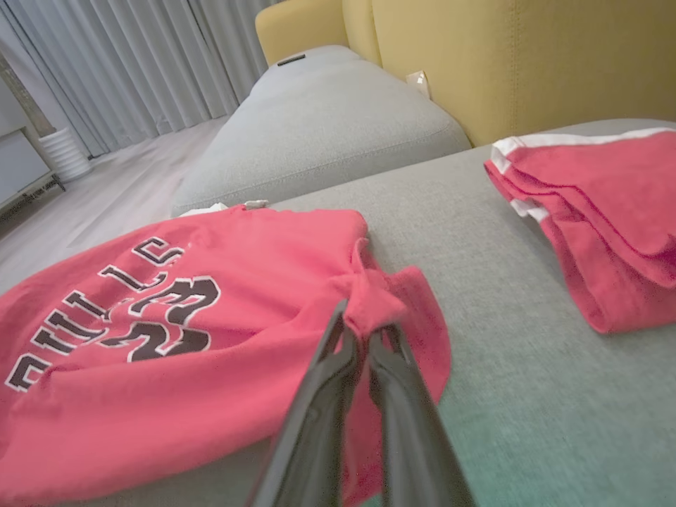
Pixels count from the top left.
Q1. Need depth of point [635, 401] from the camera. Reply in plain English.
A1. Point [635, 401] has a depth from the camera of 125 mm.

Q2. At what distance from the camera does point [399, 377] appear? Reply in plain English.
A2. Point [399, 377] appears at a camera distance of 72 mm.

Q3. What's the camera's distance to point [635, 224]? Reply in plain English.
A3. The camera is separated from point [635, 224] by 151 mm.

Q4. Of point [228, 149] and point [1, 28], which sits deeper in the scene? Reply in plain English.
A4. Checking point [228, 149] against point [1, 28], the farther from the camera turns out to be point [1, 28].

